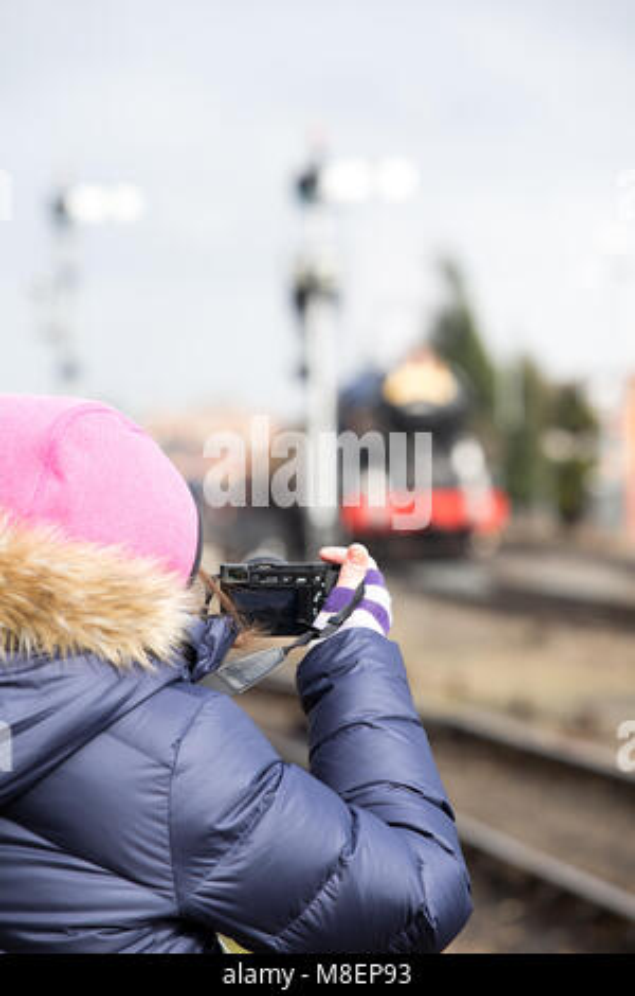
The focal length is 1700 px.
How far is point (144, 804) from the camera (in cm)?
159.5
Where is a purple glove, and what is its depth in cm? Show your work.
Position in the image: (365, 609)
Opposite edges: (316, 619), (388, 594)
Apparent size = sqrt((388 - 316)**2 + (619 - 594)**2) = 76 px
Real size ~ 7.5 cm
Depth = focal length * real size / apparent size = 1700 * 7.5 / 76 = 167.8 cm
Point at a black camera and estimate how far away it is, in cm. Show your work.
Position in the image: (278, 592)
Opposite edges: (221, 588), (327, 594)
Apparent size = sqrt((327 - 221)**2 + (594 - 588)**2) = 106 px
Real size ~ 10.5 cm
Depth = focal length * real size / apparent size = 1700 * 10.5 / 106 = 168.4 cm
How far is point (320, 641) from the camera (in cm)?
166.1
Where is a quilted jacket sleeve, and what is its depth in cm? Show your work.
Position in the image: (320, 821)
Opposite edges: (316, 948), (324, 643)
Apparent size = sqrt((324 - 316)**2 + (948 - 643)**2) = 305 px
Real size ~ 29.0 cm
Depth = focal length * real size / apparent size = 1700 * 29.0 / 305 = 161.6 cm
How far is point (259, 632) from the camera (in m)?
1.674
